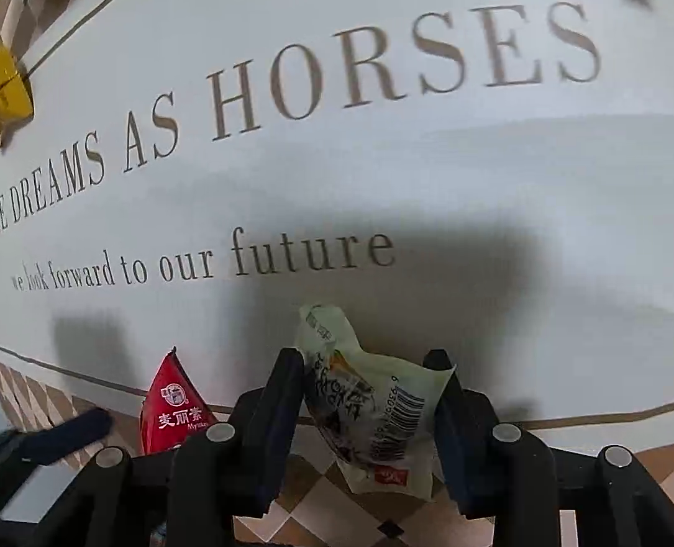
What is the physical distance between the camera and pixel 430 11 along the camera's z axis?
0.269 feet

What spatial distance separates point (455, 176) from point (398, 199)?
0.02 m

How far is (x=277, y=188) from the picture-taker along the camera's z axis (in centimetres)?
11.4

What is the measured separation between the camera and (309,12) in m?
0.09

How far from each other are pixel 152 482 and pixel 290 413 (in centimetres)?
4.0

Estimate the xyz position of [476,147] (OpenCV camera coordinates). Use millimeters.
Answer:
(36, -33, 91)

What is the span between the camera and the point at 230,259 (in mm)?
128

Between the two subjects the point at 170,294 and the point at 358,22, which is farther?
the point at 170,294

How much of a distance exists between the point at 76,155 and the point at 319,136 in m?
0.12

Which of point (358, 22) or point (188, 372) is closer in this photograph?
point (358, 22)

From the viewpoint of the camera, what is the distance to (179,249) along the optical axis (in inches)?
5.31

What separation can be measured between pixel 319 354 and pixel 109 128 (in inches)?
4.89

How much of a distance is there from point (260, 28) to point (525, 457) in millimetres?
132

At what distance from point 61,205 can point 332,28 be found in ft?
0.52

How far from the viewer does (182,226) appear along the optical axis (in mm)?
131

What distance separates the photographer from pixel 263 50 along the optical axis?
0.10 metres

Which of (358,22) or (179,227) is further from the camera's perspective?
(179,227)

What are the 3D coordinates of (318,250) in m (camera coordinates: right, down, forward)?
(-0.005, -0.007, 0.116)

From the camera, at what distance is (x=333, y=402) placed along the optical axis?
0.10m

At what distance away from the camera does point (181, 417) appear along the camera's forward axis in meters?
0.14

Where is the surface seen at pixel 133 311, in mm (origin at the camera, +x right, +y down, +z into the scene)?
(-93, 18, 157)
